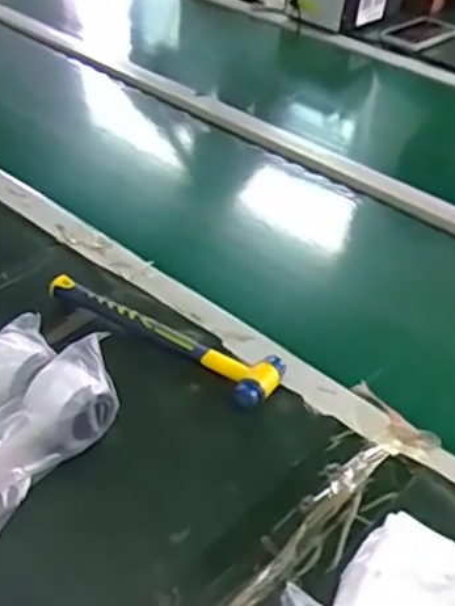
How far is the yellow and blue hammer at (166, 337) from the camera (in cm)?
71.0
